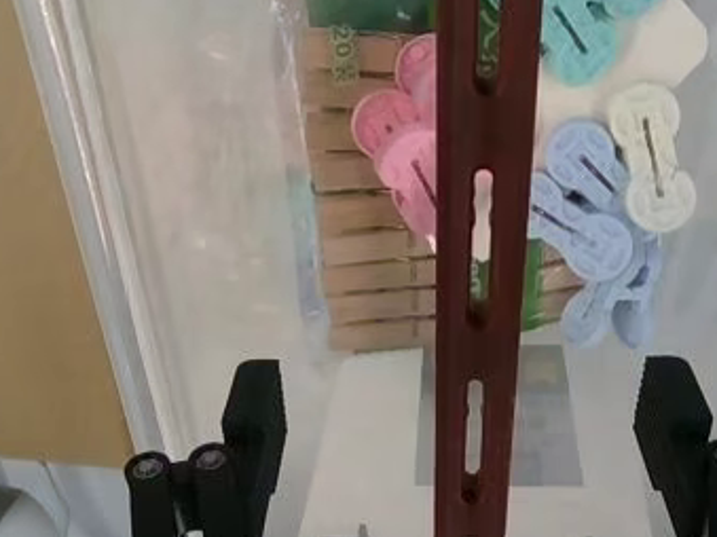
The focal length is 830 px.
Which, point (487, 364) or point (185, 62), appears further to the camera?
point (185, 62)

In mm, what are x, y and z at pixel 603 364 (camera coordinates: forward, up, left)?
(347, -41, -104)

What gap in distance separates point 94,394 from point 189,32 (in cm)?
25.1

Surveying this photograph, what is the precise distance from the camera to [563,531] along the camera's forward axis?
0.953 ft

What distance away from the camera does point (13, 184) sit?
0.417 m

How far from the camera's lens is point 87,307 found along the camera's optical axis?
0.453 m

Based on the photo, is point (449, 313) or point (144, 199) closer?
point (449, 313)

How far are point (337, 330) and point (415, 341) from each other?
33 mm

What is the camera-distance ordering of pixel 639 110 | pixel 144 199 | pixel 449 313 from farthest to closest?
pixel 144 199 → pixel 639 110 → pixel 449 313

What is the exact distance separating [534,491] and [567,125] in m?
0.136

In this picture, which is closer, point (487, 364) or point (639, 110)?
point (487, 364)

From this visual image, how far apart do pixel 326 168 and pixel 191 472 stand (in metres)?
0.188

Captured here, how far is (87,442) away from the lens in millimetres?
514

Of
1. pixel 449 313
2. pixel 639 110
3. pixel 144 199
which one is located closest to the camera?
pixel 449 313

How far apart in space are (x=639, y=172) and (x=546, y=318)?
0.070 metres

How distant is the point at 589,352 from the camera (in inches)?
13.93

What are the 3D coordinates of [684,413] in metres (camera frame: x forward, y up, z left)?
(0.158, -0.028, -0.064)

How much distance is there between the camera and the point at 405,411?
1.101ft

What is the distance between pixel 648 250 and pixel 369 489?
0.478 feet

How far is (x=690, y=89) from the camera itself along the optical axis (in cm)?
31.3

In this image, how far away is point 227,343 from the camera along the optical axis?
40.8cm

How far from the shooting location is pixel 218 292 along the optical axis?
0.395m

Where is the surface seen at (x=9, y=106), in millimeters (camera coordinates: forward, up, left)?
(396, 75, 162)
